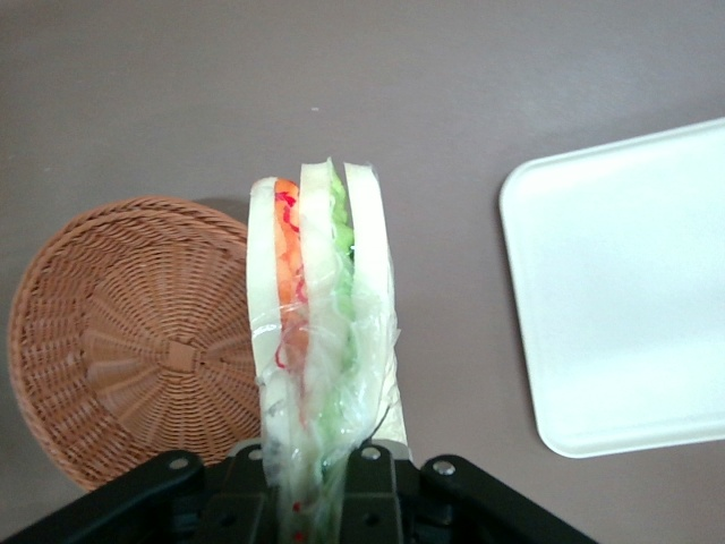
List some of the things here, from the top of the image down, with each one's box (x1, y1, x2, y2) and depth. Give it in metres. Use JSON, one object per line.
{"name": "white plastic tray", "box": [501, 119, 725, 457], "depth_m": 0.370}
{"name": "brown wicker basket", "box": [9, 197, 259, 490], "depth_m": 0.415}

